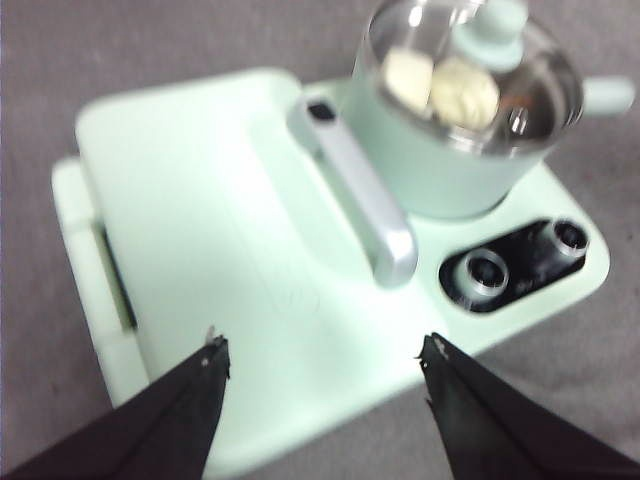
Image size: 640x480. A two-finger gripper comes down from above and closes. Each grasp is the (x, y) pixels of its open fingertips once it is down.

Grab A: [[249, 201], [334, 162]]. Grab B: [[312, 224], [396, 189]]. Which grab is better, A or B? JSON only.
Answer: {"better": "B", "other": "finger_hits_object"}

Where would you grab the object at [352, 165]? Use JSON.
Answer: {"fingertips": [[301, 200], [377, 164]]}

